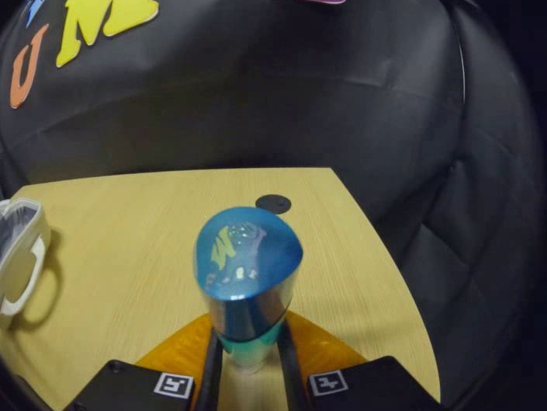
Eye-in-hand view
the blue rounded cap at (244, 266) distance from lens	71 mm
the spot at (436, 170) camera range	549 mm
range to the wooden table at (124, 259)	265 mm
depth at the spot at (176, 152)	479 mm
more distant of the spot at (230, 297) / the spot at (258, 108)	the spot at (258, 108)
